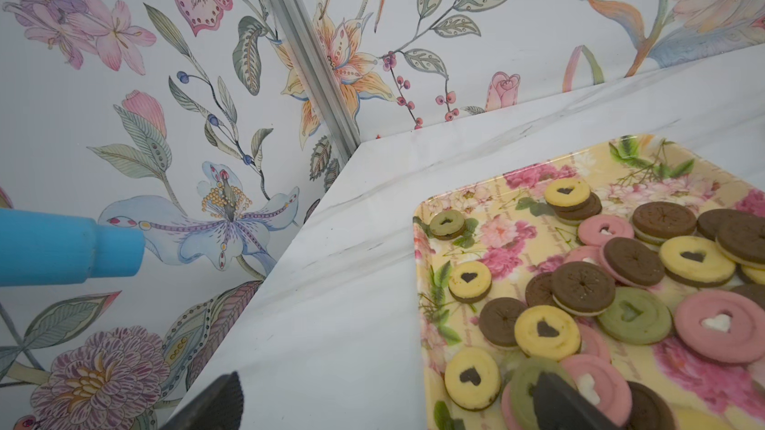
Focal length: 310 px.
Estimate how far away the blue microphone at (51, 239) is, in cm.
14.2
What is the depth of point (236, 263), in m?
0.38
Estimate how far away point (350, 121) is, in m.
0.57
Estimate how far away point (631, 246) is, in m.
0.18
